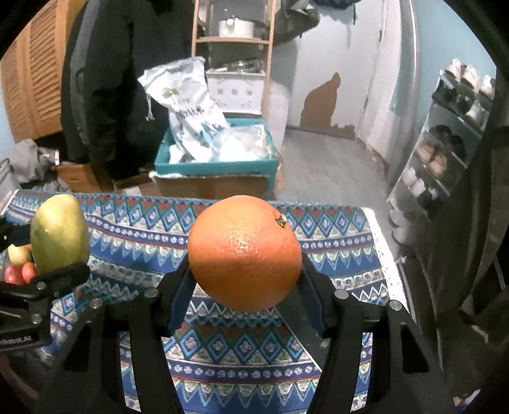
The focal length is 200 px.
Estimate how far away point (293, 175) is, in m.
1.109
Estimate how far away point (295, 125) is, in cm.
156.3
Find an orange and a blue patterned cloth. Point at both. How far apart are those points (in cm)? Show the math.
Orange: pixel (244, 258), depth ≈ 8.0 cm
Blue patterned cloth: pixel (230, 361), depth ≈ 19.6 cm
Offset across the image ≈ 18.2 cm
Depth offset = 19.6 - 8.0 = 11.6 cm
Total distance = √(offset across the image² + depth offset²) = √(18.2² + 11.6²) = 21.6 cm
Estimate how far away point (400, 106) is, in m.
1.007
